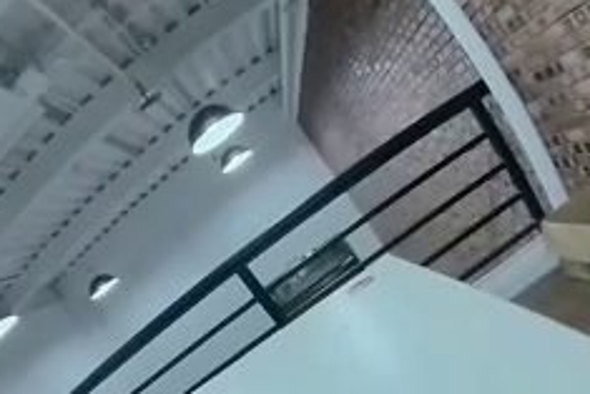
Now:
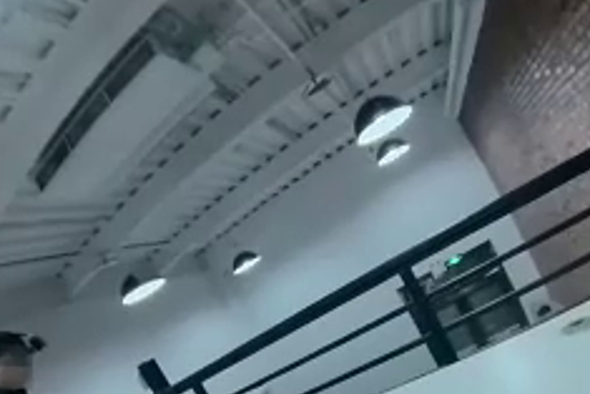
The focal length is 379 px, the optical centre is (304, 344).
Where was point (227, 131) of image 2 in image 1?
[63, 153]
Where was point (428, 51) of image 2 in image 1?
[261, 58]
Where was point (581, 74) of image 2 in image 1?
[396, 67]
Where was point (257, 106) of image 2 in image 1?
[91, 125]
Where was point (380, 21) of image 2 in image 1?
[209, 32]
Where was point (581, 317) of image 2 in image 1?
[363, 279]
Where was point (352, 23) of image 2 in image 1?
[181, 36]
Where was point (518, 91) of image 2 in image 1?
[345, 89]
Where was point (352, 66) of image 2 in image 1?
[186, 78]
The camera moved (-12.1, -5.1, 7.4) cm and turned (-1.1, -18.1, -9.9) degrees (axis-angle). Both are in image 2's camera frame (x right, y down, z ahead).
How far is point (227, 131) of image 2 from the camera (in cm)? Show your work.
Match in image 1: (63, 153)
Lens distortion: too large to triangulate
Estimated depth ≈ 306.2 cm
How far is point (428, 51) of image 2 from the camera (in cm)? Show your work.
Match in image 1: (261, 58)
Lens distortion: too large to triangulate
Estimated depth ≈ 372.0 cm
